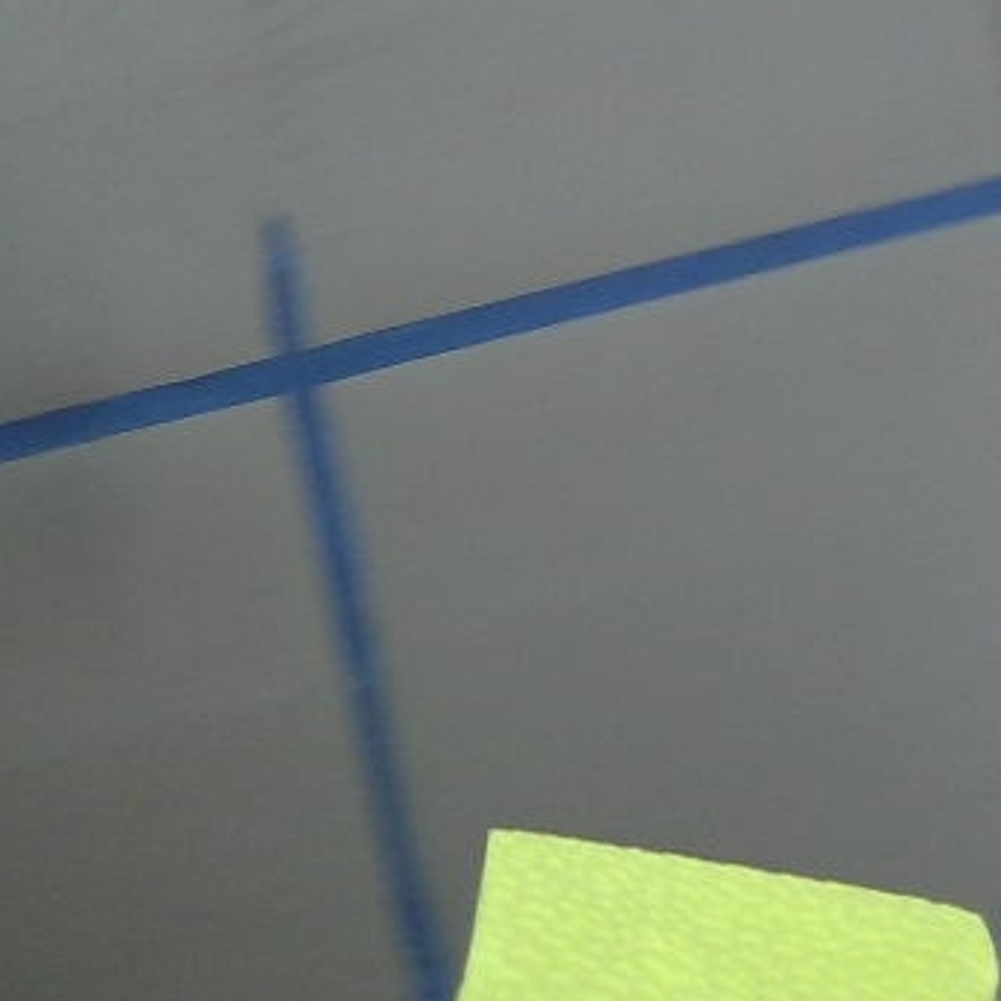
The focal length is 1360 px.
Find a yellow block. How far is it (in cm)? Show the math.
Location: (605, 944)
Edges: (474, 938), (987, 938)
Span in the image = 987 − 474 = 513 px
Real span ≈ 5.5 cm
Distance from the camera = focal length × real span / span in the image = 1360 × 5.5 / 513 = 14.6 cm
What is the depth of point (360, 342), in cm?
35.5
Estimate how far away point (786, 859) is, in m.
0.363
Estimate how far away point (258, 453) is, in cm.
35.2
